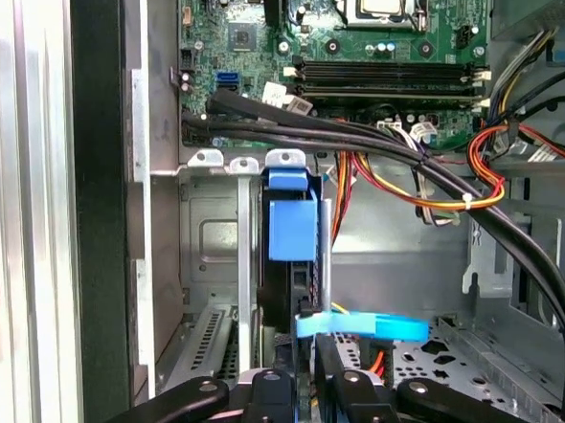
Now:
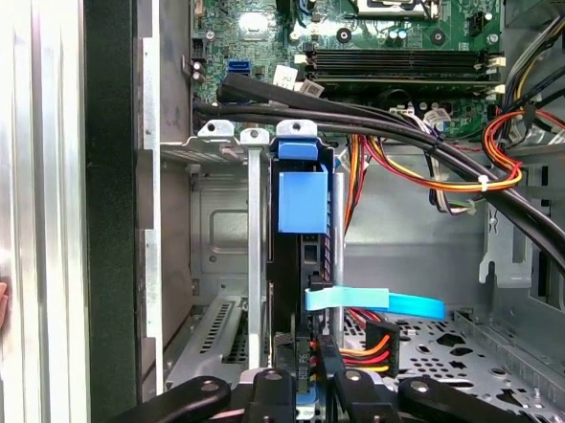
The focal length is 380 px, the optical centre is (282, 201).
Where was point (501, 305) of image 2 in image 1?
[483, 313]
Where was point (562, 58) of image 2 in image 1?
[546, 71]
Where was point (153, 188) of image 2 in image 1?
[144, 218]
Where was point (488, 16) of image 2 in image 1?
[475, 30]
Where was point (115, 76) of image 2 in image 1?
[104, 109]
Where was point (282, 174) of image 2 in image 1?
[272, 203]
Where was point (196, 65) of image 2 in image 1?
[185, 76]
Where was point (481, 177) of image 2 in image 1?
[465, 195]
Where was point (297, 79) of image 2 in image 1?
[286, 93]
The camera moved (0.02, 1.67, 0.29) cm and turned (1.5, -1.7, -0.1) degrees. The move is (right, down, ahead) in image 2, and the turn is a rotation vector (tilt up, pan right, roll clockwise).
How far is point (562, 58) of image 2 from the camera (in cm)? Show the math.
Same point in image 1: (546, 71)
Lens distortion: small
Without the rotation = (546, 71) rotated by (-1.5, 1.7, 0.1) degrees = (561, 80)
Parallax in y = 80 - 58 = 22 px
Pixels from centre = 80 - 201 = -121 px
Depth = (focal length · move down - pixels from centre · move ahead) / parallax = (380 · 1.67 - (-121) · 0.29) / 22 = (634.6 - (-35.09)) / 22 = 669.69 / 22 = 30.4 cm
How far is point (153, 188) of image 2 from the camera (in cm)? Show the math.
Same point in image 1: (144, 218)
Lens distortion: small
Without the rotation = (144, 218) rotated by (-1.5, 1.7, 0.1) degrees = (156, 228)
Parallax in y = 228 - 188 = 40 px
Pixels from centre = 228 - 201 = 27 px
Depth = (focal length · move down - pixels from centre · move ahead) / parallax = (380 · 1.67 - 27 · 0.29) / 40 = (634.6 - 7.83) / 40 = 626.77 / 40 = 15.7 cm
